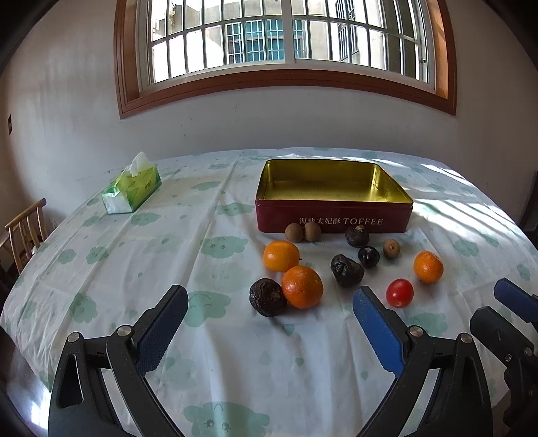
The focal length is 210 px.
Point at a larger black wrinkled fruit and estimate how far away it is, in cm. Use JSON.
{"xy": [266, 296], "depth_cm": 17.7}
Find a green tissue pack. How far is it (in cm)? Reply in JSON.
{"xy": [139, 181], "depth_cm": 38.4}
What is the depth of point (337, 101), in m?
0.634
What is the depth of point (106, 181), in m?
0.862
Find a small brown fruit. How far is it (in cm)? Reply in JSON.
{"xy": [294, 231], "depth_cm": 26.2}
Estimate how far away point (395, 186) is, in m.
0.306
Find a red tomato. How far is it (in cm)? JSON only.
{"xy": [400, 291], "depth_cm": 16.6}
